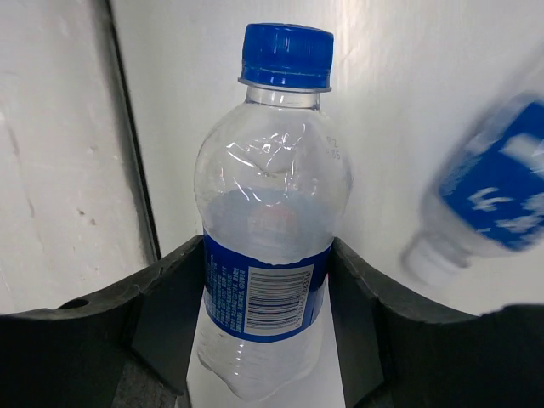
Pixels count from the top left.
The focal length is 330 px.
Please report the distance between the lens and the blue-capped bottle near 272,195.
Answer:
4.4 inches
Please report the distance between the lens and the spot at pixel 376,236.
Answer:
9.9 inches
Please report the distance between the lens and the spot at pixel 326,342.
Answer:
11.0 inches
